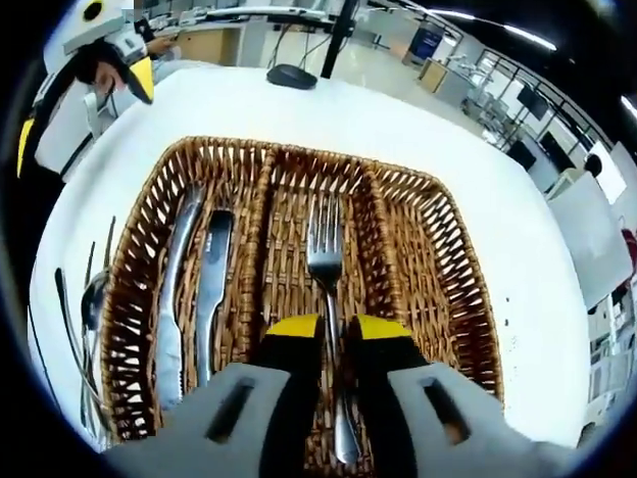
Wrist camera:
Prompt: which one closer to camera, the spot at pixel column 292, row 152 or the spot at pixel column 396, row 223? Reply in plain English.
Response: The spot at pixel column 292, row 152 is nearer the lens.

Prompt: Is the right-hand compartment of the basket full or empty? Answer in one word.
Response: Empty

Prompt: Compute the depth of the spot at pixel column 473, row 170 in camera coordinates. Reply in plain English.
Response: 0.326 m from the camera.

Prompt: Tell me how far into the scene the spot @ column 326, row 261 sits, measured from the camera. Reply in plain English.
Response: Approximately 0.138 m.

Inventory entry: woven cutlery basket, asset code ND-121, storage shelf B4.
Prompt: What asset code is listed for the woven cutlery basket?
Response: The asset code listed for the woven cutlery basket is ND-121.

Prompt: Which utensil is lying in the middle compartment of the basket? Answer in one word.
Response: Fork

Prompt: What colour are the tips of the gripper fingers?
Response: Yellow and black

